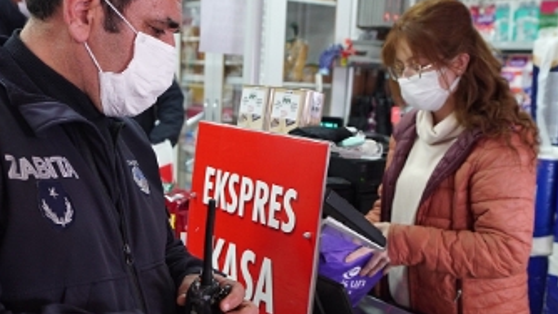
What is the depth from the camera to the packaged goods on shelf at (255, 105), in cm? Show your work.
Edges: (253, 85), (253, 129)
Physical size across the line of sight ≈ 14.6 cm
Apparent size = 129 - 85 = 44 px
Focal length ≈ 600 px
Depth = focal length · physical size / apparent size = 600 · 14.6 / 44 = 199.1 cm
